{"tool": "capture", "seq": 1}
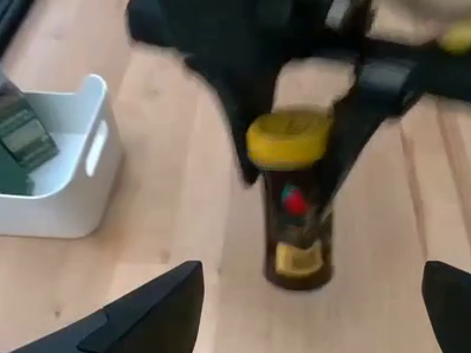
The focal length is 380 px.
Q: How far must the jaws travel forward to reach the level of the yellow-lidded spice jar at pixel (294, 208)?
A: 0.103m
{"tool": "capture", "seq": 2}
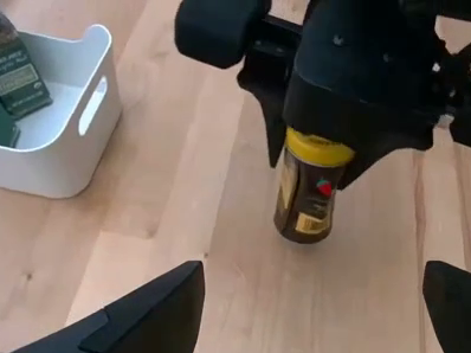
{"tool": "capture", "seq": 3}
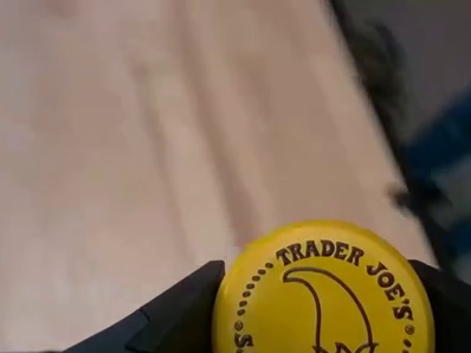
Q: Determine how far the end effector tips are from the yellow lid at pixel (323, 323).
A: 0.030m
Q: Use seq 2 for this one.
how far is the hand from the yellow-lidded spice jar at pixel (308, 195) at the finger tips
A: 0.159m
